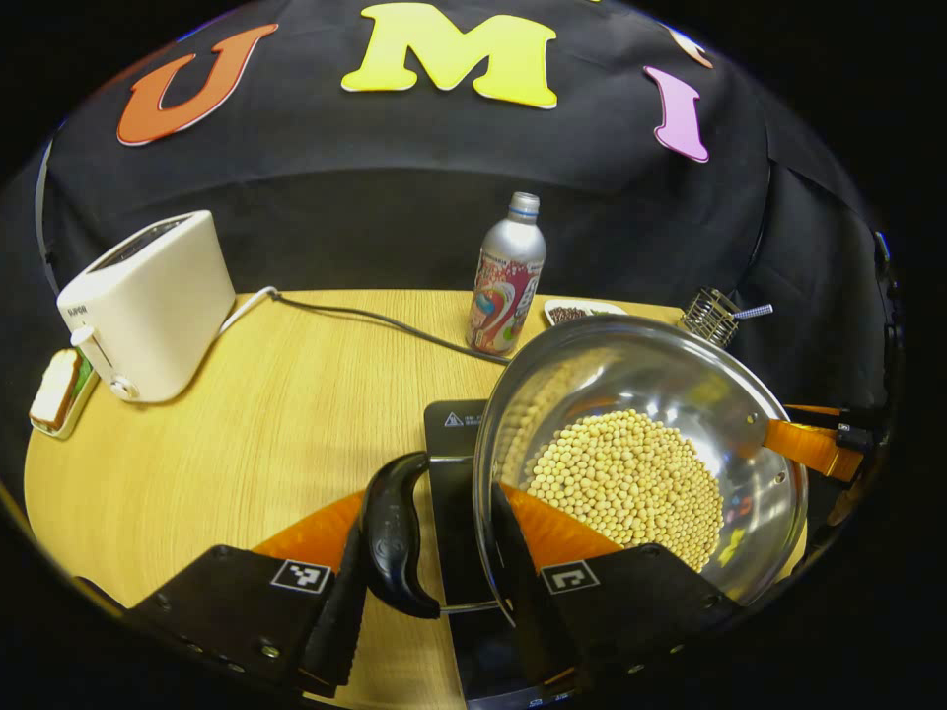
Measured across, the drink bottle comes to 59 mm.
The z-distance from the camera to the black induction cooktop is 197 mm.
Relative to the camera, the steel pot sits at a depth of 199 mm.
